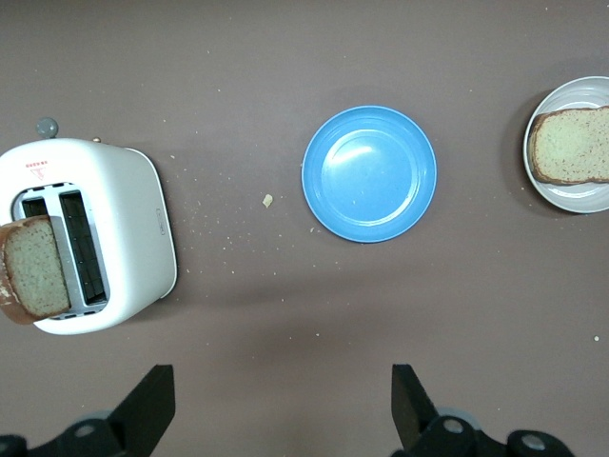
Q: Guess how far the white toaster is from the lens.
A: 431 mm
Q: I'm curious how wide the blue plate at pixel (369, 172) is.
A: 199 mm
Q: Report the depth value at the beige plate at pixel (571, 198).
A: 565 mm
